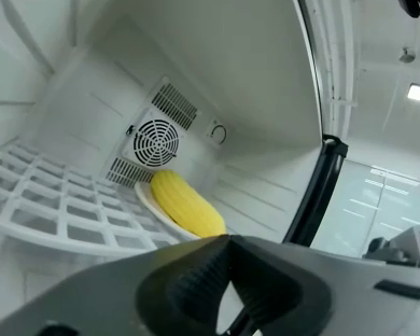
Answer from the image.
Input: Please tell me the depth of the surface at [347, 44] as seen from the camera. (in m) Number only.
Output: 0.98
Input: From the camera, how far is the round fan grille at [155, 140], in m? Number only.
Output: 0.27
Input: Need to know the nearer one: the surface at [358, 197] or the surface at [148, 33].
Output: surface at [148, 33]
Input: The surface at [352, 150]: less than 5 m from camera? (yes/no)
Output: Yes.
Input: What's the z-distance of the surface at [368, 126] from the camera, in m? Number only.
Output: 2.06
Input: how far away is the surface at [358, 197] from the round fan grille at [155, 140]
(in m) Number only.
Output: 3.26
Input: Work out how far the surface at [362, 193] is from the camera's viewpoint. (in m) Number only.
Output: 2.10
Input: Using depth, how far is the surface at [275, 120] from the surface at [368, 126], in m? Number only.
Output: 3.31
